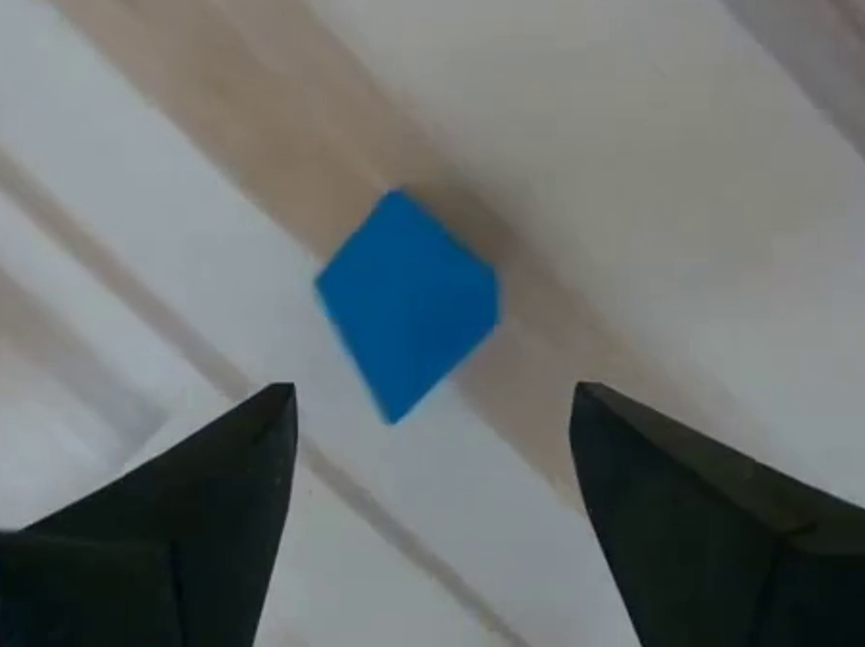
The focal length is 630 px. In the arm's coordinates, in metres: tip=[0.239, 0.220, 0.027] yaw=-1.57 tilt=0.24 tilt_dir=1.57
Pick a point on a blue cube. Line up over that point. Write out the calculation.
Blue cube: at (377, 273)
Where the gripper would land: (457, 361)
Gap right in the picture ~ -0.017 m
Gap up in the picture ~ 0.016 m
Picture right, in the arm's axes = (cos(yaw), sin(yaw)) = (cos(-1.57), sin(-1.57)) = (0.001, -1.000)
Picture up, in the arm's axes = (-sin(yaw), cos(yaw)) = (1.000, 0.001)
Move = gap right * picture right + gap up * picture up = -0.017 * (0.001, -1.000) + 0.016 * (1.000, 0.001) = (0.016, 0.017) m
Goal = tip + move = (0.239, 0.220) + (0.016, 0.017) = (0.255, 0.237) m
Distance to move = sqrt(0.016**2 + 0.017**2) = 0.023 m
Lined up before the move (within 0.02 m)? 0.023 >= 0.02, so no
